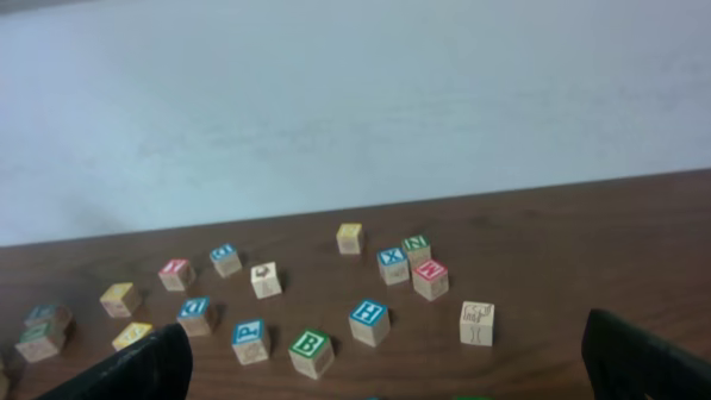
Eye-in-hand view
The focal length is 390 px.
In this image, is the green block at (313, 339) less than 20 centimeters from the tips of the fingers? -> no
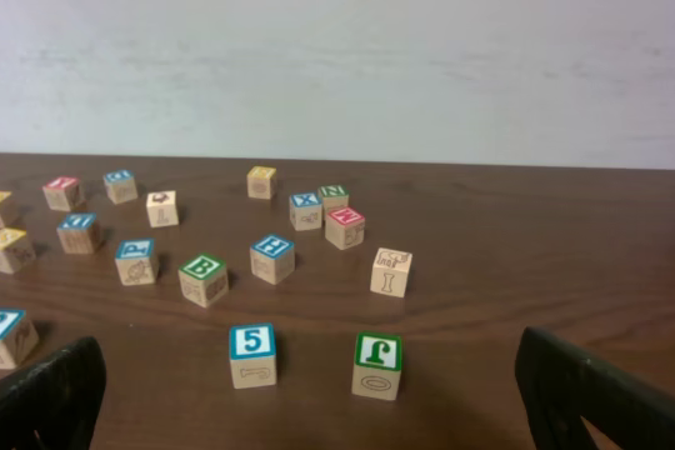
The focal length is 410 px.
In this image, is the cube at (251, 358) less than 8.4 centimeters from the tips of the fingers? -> no
